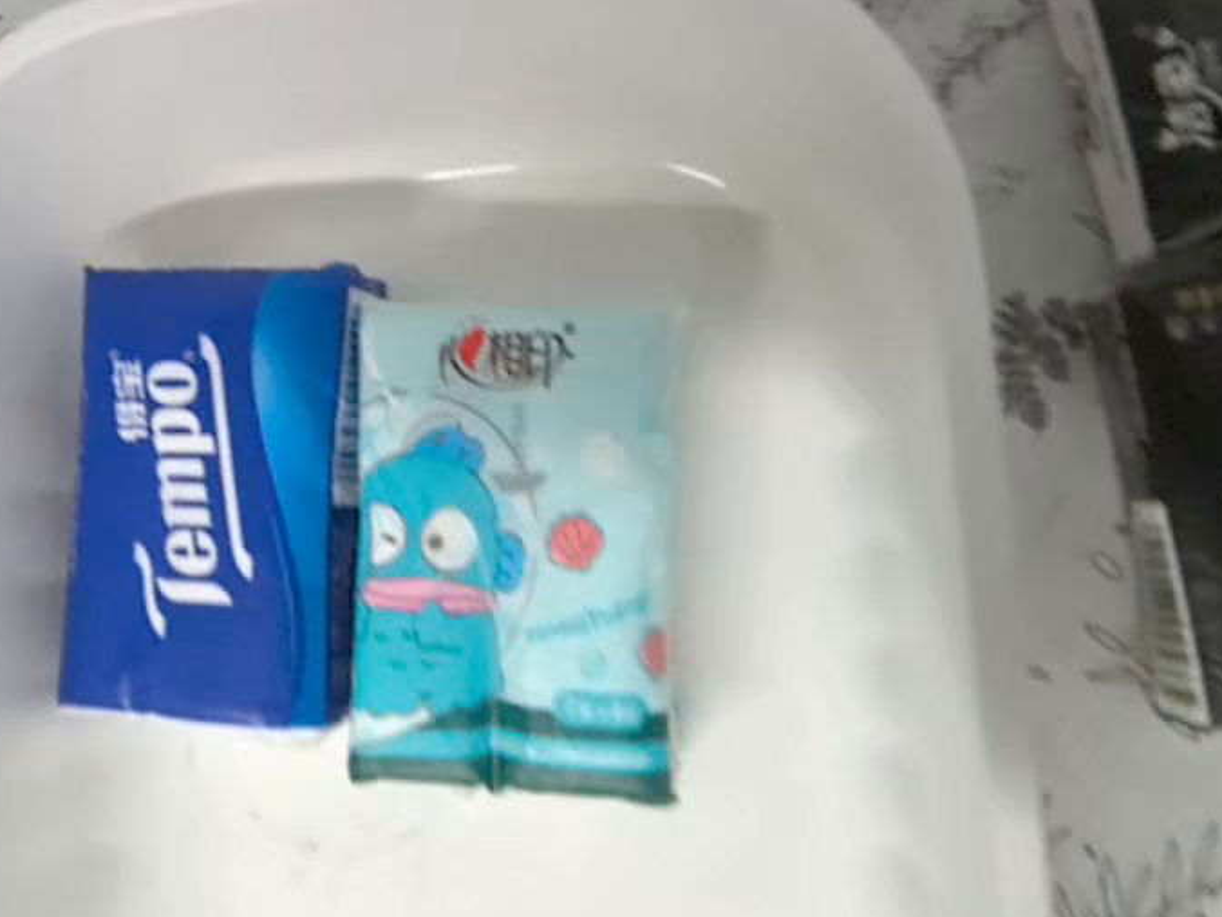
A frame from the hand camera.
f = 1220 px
In image pixel coordinates, with x growing rightward, does the dark blue tempo packet located at (203, 496) have a larger x value than the teal fish packet located at (514, 532)? No
If the teal fish packet located at (514, 532) stays put and the dark blue tempo packet located at (203, 496) is nudged sideways toward it, is the dark blue tempo packet located at (203, 496) nudged left or right? Right
Does the storage box located at (422, 24) appear somewhere other than right of the photo's centre? Yes
